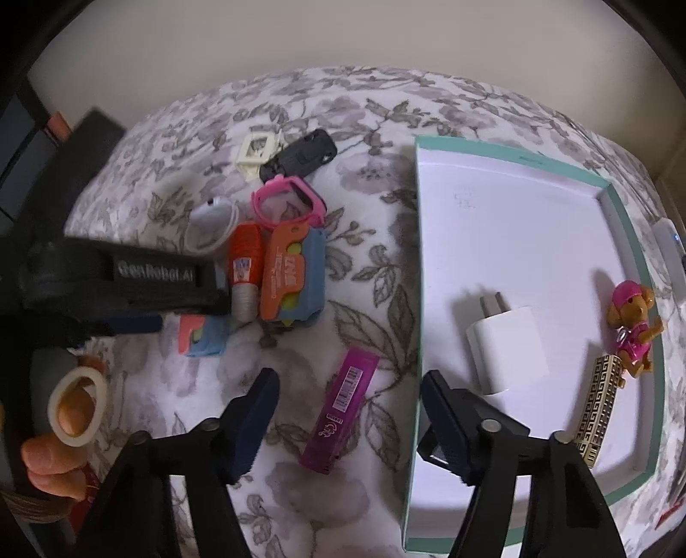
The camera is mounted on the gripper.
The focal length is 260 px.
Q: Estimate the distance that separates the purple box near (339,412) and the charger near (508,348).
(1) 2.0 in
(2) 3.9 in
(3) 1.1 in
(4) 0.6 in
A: 2
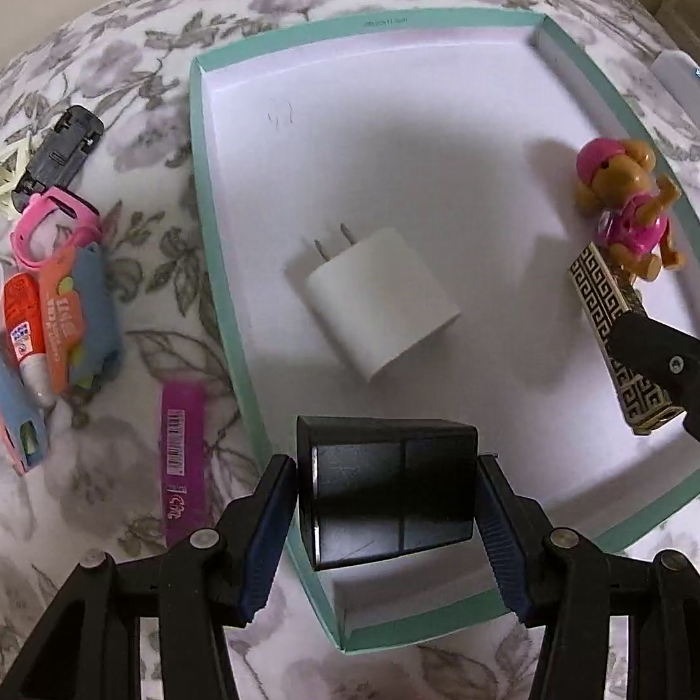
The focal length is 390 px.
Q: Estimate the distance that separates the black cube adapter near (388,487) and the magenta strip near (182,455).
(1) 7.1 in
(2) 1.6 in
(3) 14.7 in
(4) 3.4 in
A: 4
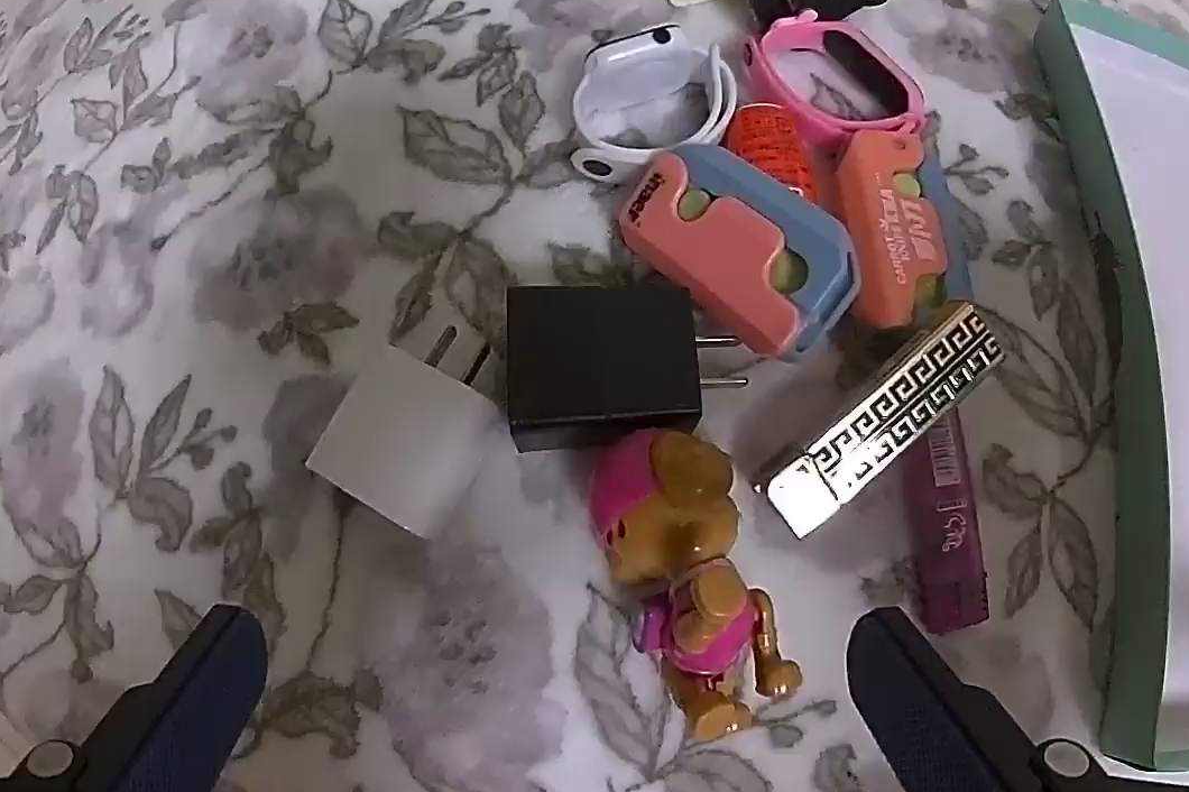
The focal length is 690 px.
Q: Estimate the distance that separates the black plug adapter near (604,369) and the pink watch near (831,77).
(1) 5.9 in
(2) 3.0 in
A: 1
